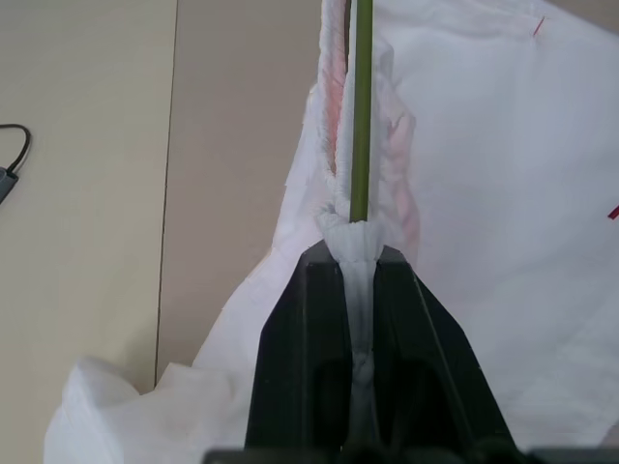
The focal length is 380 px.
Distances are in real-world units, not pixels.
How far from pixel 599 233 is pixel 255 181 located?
22.3 cm

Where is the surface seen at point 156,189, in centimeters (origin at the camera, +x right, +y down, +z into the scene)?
(-13.5, -3.8, 33.7)

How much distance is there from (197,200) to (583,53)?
0.289 metres

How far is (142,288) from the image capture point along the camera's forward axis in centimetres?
30.1

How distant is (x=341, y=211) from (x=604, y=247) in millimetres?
195

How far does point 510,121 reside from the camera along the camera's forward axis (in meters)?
0.244

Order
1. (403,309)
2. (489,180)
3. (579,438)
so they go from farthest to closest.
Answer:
1. (489,180)
2. (579,438)
3. (403,309)

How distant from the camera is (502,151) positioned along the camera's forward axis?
0.786 feet

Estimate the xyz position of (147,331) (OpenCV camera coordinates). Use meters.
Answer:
(-0.122, 0.074, 0.286)

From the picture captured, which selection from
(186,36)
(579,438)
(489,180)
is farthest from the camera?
(186,36)

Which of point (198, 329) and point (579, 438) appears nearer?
point (579, 438)

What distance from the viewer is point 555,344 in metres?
0.193

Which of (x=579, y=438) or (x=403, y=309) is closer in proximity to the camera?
(x=403, y=309)

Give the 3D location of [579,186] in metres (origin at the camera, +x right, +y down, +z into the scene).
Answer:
(0.157, -0.027, 0.218)

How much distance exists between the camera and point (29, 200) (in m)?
0.404

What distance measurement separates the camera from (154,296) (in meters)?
0.294

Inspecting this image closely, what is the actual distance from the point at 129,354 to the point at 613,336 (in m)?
0.305

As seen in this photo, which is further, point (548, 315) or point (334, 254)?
point (548, 315)

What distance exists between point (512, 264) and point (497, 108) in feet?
0.350

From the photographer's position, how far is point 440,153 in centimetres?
25.1

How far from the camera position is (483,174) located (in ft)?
0.783

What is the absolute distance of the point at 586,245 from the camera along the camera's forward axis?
0.206 m

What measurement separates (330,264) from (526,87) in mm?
244
